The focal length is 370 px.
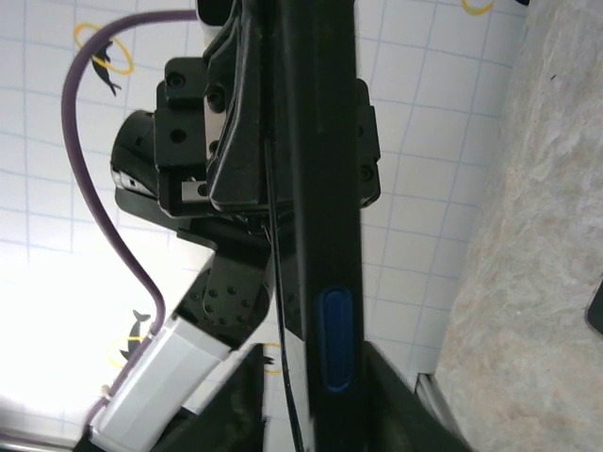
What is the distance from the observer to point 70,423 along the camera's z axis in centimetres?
77.9

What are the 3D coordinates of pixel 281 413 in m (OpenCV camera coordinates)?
(-0.049, 0.382, 0.747)

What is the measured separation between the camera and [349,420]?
6.9 centimetres

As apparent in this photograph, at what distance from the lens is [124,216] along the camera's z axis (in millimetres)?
683

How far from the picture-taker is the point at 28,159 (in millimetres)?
668

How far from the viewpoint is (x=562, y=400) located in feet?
1.12

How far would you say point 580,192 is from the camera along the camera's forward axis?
1.194 feet

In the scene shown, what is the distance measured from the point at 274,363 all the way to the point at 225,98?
0.66m

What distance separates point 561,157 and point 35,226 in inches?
33.42

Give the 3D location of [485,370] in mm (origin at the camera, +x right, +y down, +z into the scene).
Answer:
(239, 190, 483)

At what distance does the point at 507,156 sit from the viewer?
520 mm

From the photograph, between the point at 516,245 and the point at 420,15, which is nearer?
the point at 516,245

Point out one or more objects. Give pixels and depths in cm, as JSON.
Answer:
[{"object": "case", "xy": [316, 188], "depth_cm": 5.9}, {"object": "blue button", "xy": [337, 339], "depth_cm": 6.5}]

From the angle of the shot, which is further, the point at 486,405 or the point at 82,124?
the point at 82,124

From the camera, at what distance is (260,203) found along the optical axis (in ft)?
0.49

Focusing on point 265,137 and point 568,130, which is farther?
point 568,130

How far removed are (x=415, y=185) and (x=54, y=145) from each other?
2.145 feet

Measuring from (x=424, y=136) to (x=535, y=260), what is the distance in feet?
0.98
